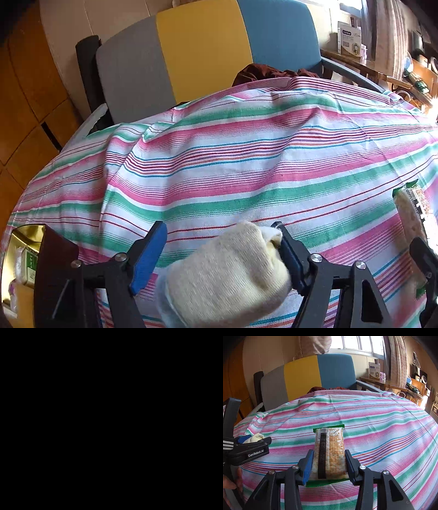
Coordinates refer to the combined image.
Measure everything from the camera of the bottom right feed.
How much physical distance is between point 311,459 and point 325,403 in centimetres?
23.6

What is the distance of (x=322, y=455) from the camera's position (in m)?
0.108

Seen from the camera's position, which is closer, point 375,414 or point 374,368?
point 375,414

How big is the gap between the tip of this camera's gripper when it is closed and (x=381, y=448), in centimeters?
10.4

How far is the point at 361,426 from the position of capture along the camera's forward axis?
0.192 meters

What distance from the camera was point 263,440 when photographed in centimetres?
13.5

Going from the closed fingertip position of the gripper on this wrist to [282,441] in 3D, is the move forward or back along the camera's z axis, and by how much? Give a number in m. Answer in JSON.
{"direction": "forward", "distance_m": 0.048}

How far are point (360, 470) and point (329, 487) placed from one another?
59 mm

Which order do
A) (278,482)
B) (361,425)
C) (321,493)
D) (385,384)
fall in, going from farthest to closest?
(385,384) > (361,425) > (321,493) > (278,482)

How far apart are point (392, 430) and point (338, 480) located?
0.583 feet

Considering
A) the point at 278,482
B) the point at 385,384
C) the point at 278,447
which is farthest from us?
the point at 385,384

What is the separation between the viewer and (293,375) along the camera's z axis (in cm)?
65.9

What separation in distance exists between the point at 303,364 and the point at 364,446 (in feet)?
2.964

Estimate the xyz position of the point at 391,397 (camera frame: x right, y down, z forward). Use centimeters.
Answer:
(35.9, -18.3, 34.4)

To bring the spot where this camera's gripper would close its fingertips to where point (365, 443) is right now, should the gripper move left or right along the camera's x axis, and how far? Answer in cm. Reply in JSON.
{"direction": "right", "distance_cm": 7.3}

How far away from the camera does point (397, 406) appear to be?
0.262m

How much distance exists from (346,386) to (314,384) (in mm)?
331

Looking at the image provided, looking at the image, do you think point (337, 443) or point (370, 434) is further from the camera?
point (370, 434)

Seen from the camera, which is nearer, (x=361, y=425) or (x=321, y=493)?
(x=321, y=493)

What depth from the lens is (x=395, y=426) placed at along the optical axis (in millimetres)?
173

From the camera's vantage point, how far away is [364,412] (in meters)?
0.235

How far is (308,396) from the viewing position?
1.169ft

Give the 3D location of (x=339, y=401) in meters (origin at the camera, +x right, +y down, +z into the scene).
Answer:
(0.042, -0.113, 0.309)

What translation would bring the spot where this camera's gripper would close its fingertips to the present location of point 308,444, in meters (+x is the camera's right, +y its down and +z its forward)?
(-0.042, -0.005, 0.038)

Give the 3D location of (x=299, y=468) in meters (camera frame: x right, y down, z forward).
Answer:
(-0.030, 0.040, 0.074)

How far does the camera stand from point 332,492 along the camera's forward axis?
0.301 feet

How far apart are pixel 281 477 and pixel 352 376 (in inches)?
36.92
